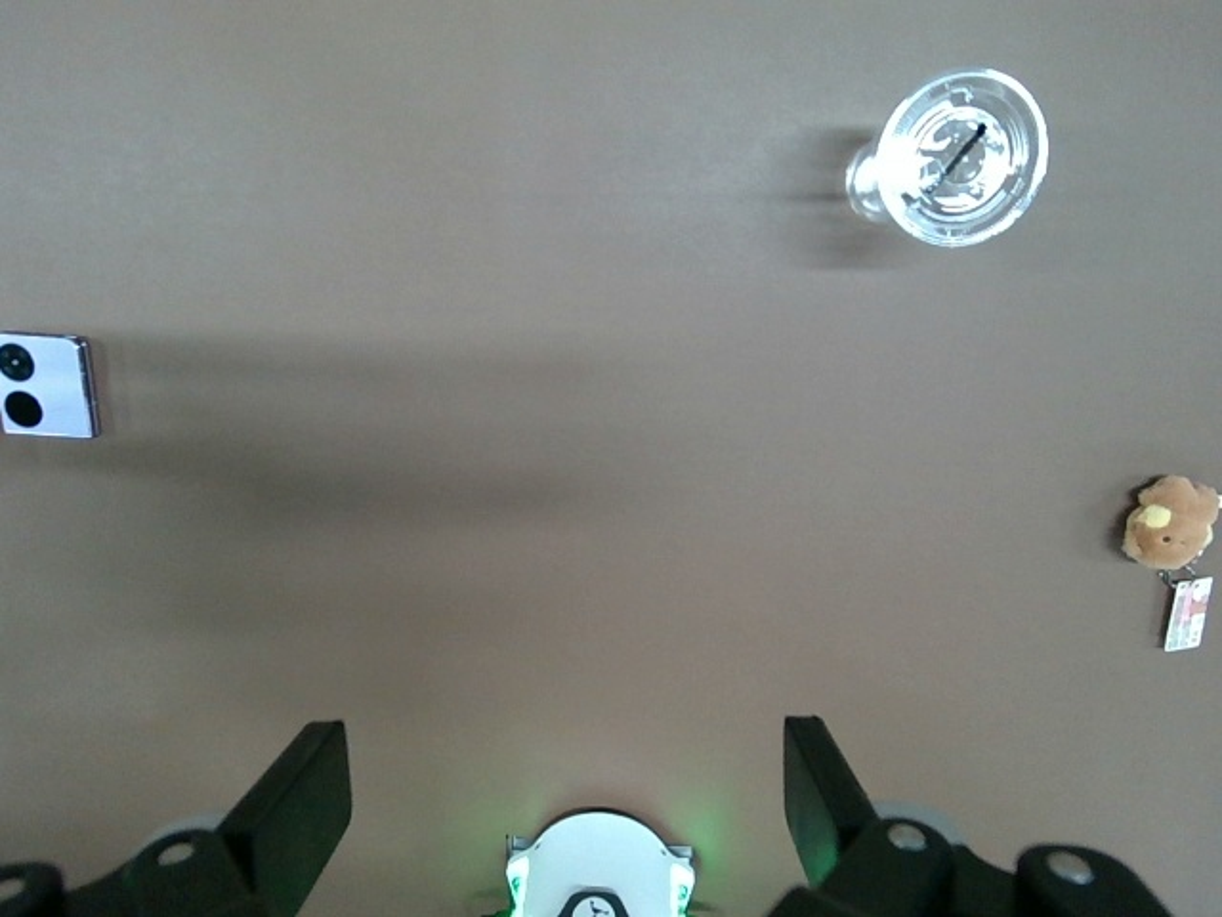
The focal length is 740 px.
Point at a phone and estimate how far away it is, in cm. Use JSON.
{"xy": [48, 383], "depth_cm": 61.0}
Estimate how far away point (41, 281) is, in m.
0.60
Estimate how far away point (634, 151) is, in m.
0.56
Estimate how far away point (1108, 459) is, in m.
0.61
